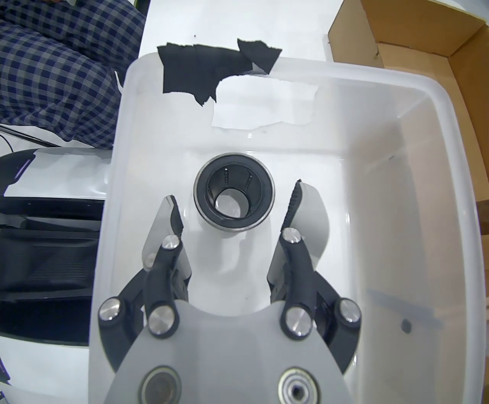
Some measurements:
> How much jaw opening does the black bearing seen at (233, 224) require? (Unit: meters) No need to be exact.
0.05 m
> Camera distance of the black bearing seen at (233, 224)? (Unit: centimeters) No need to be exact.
11 cm
